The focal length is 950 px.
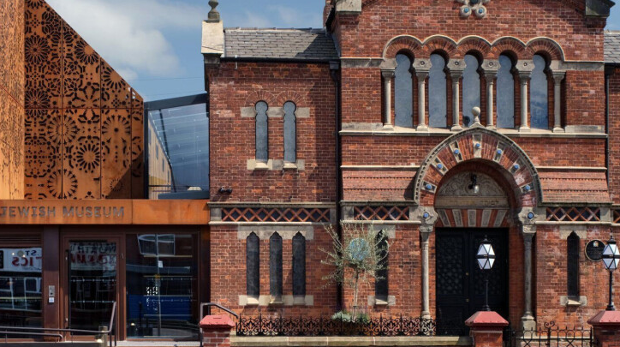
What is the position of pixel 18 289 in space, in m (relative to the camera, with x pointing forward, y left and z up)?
(22.87, 7.08, -2.81)

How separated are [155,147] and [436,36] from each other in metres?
8.78

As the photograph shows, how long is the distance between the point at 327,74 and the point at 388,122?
1.90m

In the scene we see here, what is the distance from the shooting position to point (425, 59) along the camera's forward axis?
2316 centimetres

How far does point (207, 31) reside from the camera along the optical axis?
23625mm

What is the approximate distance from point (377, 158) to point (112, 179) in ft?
23.6

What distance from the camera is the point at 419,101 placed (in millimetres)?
23110

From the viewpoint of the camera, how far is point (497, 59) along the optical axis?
76.7 feet

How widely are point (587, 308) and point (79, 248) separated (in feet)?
40.1

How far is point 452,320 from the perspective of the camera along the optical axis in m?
23.3

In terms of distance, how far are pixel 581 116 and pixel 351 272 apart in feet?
22.2

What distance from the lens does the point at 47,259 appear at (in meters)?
22.9

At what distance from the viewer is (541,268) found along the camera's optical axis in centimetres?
2282

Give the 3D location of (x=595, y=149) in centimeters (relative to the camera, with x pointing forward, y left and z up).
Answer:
(2350, -689, 59)

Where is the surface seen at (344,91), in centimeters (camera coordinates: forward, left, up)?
(2289, -83, 197)

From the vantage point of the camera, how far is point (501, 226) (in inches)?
922

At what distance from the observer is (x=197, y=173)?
3054 centimetres

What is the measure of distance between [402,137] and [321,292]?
13.7 ft
